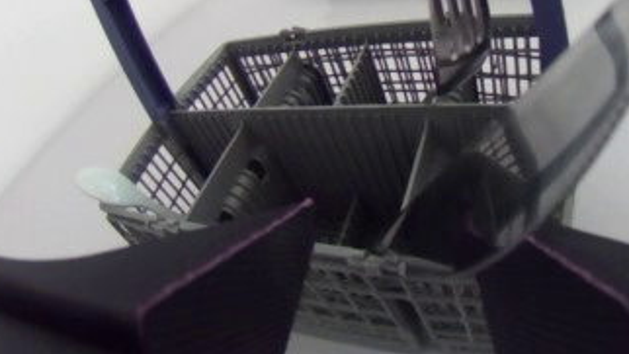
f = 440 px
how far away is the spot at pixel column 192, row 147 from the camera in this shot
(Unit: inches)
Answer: 10.6
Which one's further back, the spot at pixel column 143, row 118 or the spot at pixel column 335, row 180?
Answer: spot at pixel column 143, row 118
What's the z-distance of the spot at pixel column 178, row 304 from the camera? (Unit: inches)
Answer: 2.1
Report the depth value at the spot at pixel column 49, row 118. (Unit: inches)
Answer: 23.7
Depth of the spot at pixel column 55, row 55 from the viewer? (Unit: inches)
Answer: 23.0
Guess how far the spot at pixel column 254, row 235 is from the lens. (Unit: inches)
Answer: 3.1
